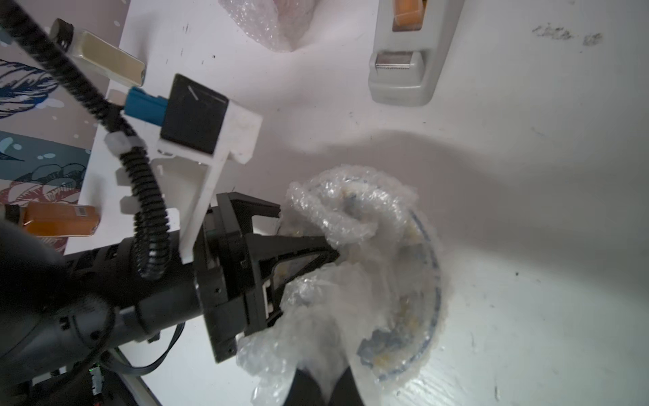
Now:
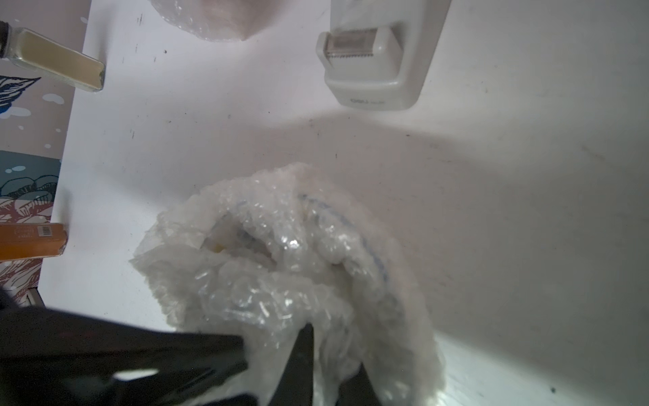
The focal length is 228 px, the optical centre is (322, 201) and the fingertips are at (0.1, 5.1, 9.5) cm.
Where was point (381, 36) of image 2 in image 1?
[415, 56]
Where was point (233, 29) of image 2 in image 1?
[288, 43]
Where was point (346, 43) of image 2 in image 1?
[390, 60]
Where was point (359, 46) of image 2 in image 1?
[399, 62]
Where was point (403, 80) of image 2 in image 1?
[424, 85]
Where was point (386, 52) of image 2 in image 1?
[417, 67]
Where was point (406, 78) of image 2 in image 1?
[426, 83]
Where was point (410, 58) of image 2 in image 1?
[429, 71]
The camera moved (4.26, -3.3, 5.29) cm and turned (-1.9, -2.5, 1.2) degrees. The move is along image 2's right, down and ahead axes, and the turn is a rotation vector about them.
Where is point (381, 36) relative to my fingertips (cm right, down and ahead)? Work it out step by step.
Same point in image 1: (415, 56)
Lens distortion: small
With the camera's turn undone = (415, 56) rotated by (1.9, 2.5, -1.2) degrees = (426, 40)
Disparity in x = 426 - 381 = 45 px
Pixels from centre = 426 - 322 = 104 px
Depth = (focal length × move right - pixels from centre × move ahead) / disparity = (228 × 4.26 - 104 × 5.29) / 45 = (971.28 - 550.16) / 45 = 421.12 / 45 = 9.4 cm
Right of the camera ≈ 2.4 cm
Down from the camera ≈ -6.3 cm
From the fingertips = (right, down, depth) - fingertips = (2.4, -6.3, 9.4) - (0.1, 5.1, 9.5) = (2.3, -11.4, -0.1) cm
Between the fingers? no
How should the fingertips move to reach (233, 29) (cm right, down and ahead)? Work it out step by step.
Same point in image 1: (288, 43)
Lens distortion: small
With the camera's turn undone = (288, 43) rotated by (1.9, 2.5, -1.2) degrees = (294, 33)
Disparity in x = 294 - 233 = 61 px
Pixels from centre = 294 - 322 = -28 px
Depth = (focal length × move right - pixels from centre × move ahead) / disparity = (228 × 4.26 - (-28) × 5.29) / 61 = (971.28 - (-148.12)) / 61 = 1119.4 / 61 = 18.4 cm
Right of the camera ≈ -7.2 cm
Down from the camera ≈ -12.9 cm
From the fingertips = (right, down, depth) - fingertips = (-7.2, -12.9, 18.4) - (0.1, 5.1, 9.5) = (-7.3, -18.0, 8.9) cm
Between the fingers? no
